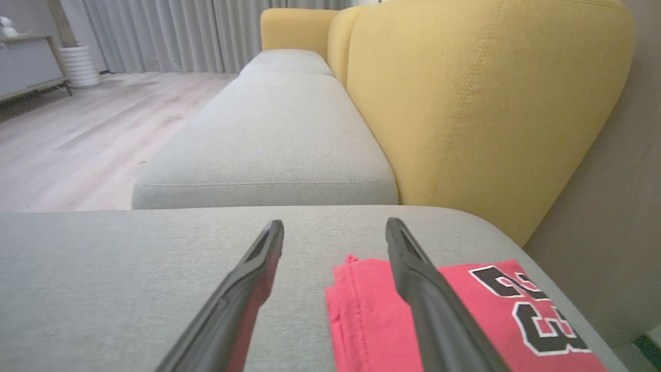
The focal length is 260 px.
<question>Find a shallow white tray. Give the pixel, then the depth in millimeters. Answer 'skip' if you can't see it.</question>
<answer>skip</answer>
